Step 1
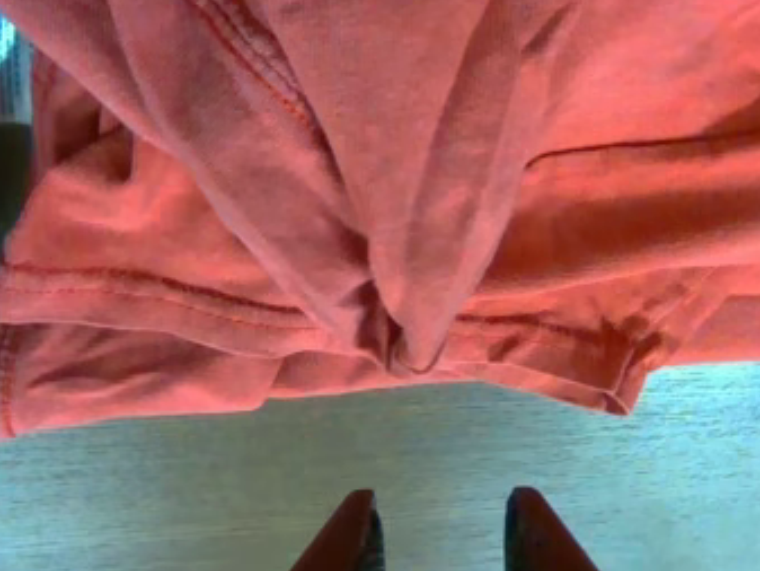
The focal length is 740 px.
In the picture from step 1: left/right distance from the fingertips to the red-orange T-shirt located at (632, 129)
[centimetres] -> Seen from the wrist camera, the red-orange T-shirt located at (632, 129) is offset from the fingertips by 4.8 cm right.
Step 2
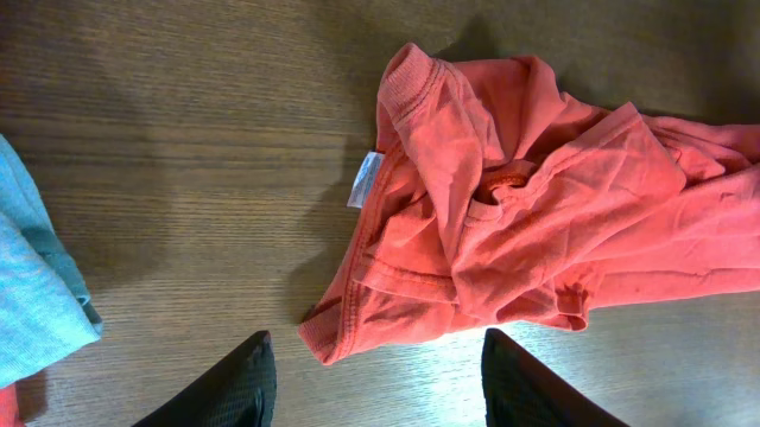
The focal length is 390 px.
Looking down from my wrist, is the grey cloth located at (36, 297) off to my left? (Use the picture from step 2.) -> yes
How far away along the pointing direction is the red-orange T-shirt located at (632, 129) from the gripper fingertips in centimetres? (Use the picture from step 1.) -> In the gripper's forward direction, the gap from the tips to the red-orange T-shirt located at (632, 129) measures 11.8 cm.
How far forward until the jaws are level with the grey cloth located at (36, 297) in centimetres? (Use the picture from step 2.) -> The approach-axis offset between the TCP and the grey cloth located at (36, 297) is 4.0 cm.
